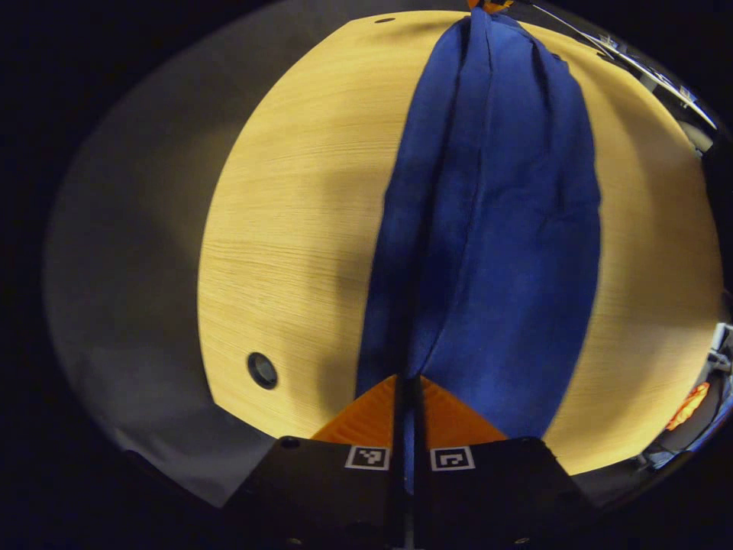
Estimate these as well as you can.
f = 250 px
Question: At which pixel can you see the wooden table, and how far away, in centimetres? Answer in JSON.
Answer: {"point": [285, 229], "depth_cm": 25.9}

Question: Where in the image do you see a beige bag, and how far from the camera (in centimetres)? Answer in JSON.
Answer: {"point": null, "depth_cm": null}

